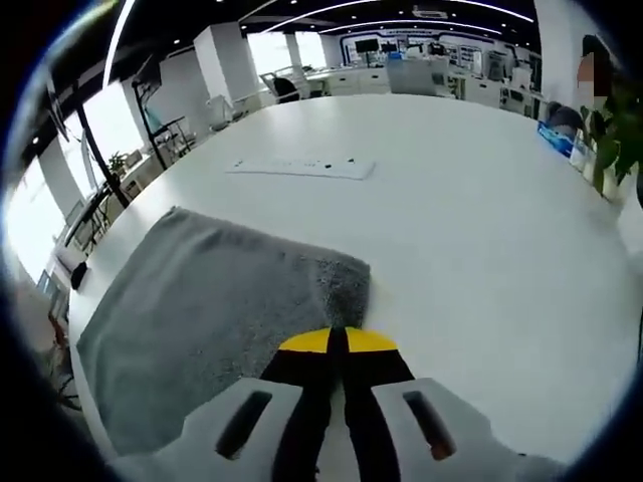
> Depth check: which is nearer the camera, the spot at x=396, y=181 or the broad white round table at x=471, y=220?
broad white round table at x=471, y=220
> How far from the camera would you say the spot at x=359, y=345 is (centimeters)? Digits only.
8.9
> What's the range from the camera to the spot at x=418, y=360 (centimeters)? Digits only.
10.5
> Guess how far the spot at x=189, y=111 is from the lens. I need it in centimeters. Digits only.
312.7
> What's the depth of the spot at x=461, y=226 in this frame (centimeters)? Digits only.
16.9
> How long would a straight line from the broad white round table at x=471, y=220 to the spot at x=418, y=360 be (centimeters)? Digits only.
13.8
